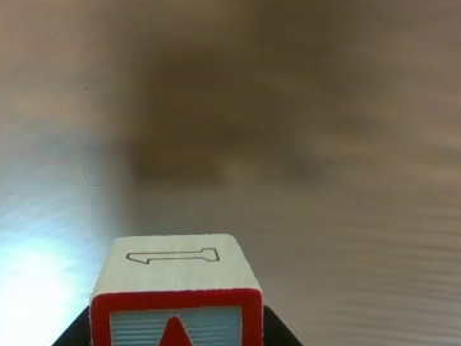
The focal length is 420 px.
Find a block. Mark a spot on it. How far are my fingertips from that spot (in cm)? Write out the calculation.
Where the fingertips would meet: pixel (171, 327), depth ≈ 9.5 cm
Block: pixel (176, 301), depth ≈ 6.8 cm
Ahead = object depth - fingertip depth = 6.8 - 9.5 = -2.7 cm
Right of the fingertips ≈ 0.1 cm
Down from the fingertips ≈ -1.4 cm
Distance = √(ahead² + right² + down²) = √((-2.7)² + 0.1² + (-1.4)²) = 3.0 cm
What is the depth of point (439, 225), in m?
0.15
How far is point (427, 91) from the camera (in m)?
0.14
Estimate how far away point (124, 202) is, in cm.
13.9
